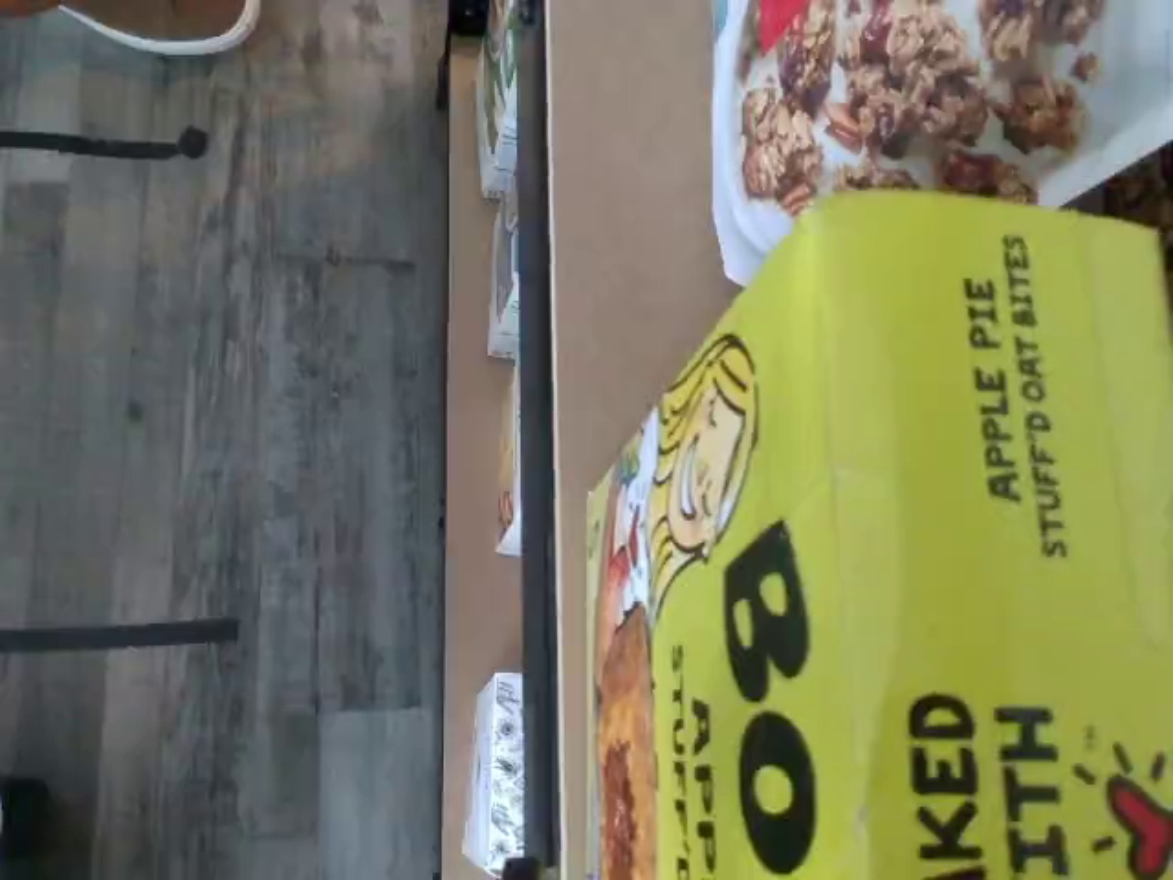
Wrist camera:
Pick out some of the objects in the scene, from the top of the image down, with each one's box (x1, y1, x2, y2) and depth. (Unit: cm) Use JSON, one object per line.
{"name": "granola bag", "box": [711, 0, 1173, 284], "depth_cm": 21.0}
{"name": "small food box", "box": [477, 0, 521, 198], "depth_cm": 92.7}
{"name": "small food box", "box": [488, 182, 521, 359], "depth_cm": 90.1}
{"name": "small food box", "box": [497, 365, 522, 556], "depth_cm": 85.8}
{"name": "small food box", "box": [462, 673, 524, 876], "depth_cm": 69.6}

